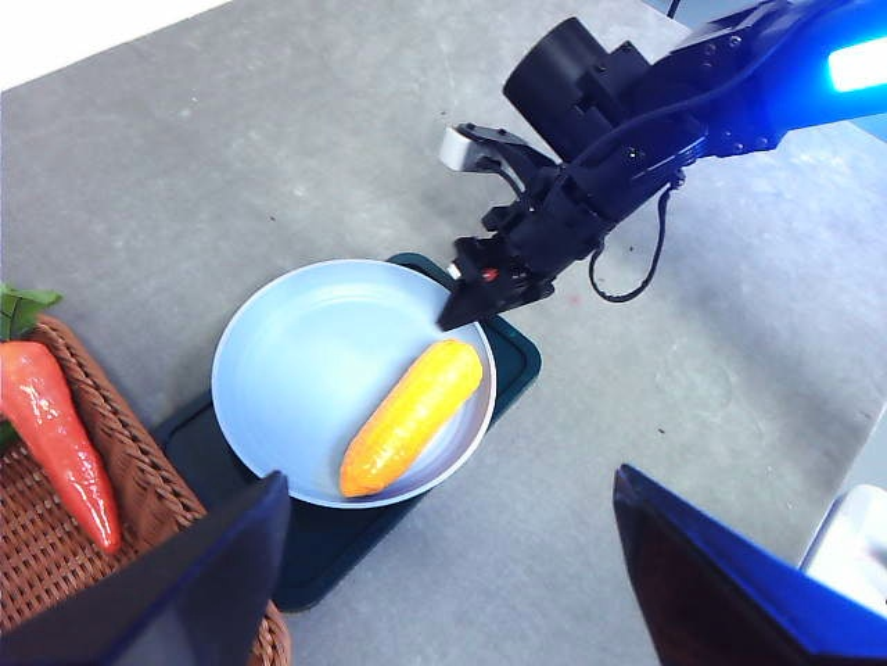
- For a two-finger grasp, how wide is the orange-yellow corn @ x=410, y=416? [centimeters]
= 4.5
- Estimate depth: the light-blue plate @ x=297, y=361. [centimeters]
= 49.1
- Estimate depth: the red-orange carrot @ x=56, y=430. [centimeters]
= 38.0
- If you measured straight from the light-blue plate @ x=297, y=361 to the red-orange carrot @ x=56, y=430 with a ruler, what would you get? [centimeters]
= 16.5
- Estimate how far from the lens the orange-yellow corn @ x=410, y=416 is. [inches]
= 17.4
